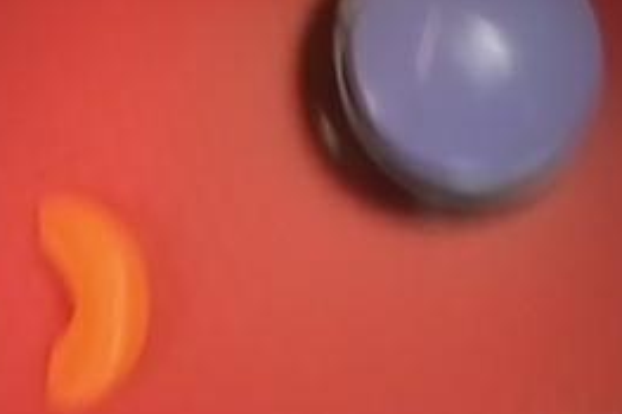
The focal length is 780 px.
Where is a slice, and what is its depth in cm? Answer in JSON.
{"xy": [88, 299], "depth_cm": 22.2}
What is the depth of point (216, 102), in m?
0.233
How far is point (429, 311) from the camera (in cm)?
23.9
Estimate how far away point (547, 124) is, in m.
0.210
